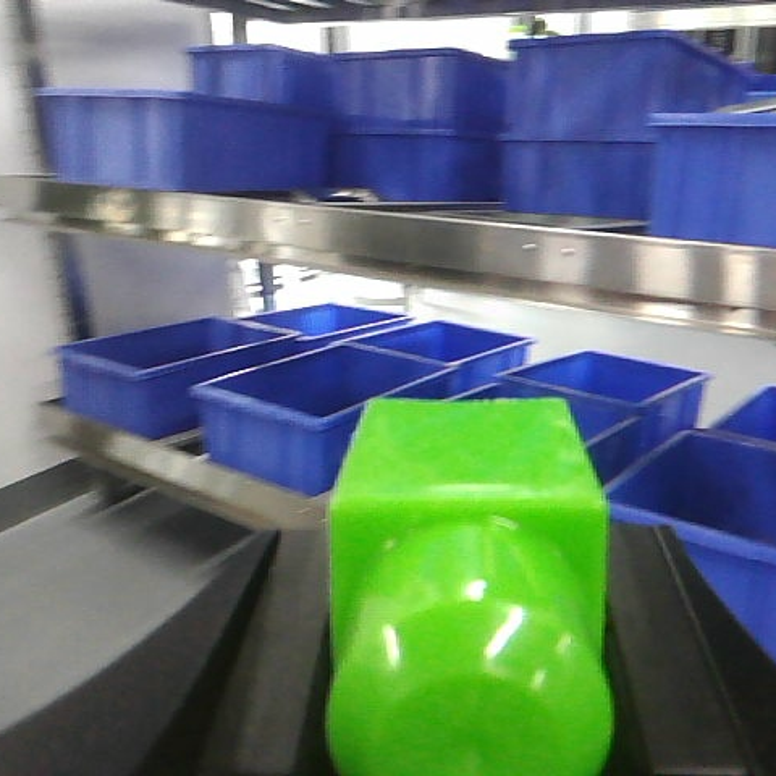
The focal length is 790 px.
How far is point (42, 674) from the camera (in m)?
1.585
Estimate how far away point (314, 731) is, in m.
0.082
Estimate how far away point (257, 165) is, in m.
1.689
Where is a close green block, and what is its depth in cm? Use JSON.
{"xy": [471, 600], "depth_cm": 8.2}
